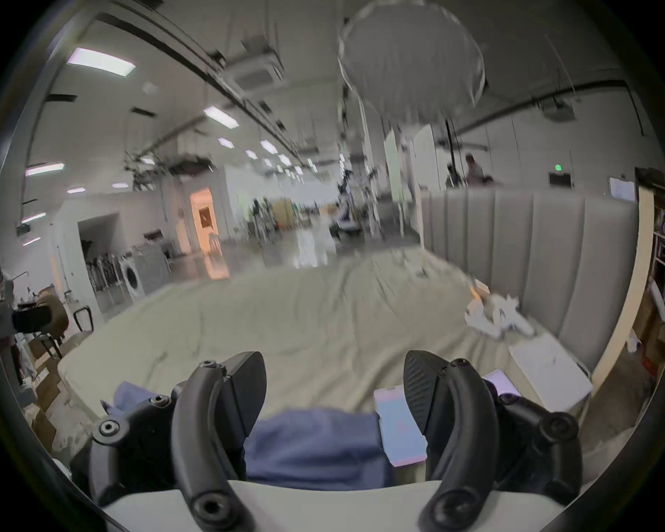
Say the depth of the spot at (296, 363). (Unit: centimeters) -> Close to 44.6 centimeters.
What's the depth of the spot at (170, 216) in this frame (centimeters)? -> Approximately 592.9 centimeters.
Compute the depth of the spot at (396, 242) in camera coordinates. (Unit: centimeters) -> The camera is 352.0 centimeters from the spot at (396, 242).
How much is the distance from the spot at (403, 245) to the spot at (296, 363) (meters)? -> Close to 3.127 meters.
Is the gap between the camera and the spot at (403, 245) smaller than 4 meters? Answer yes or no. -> Yes.
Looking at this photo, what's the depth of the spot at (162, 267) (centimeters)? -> The spot at (162, 267) sits about 227.7 centimeters away.
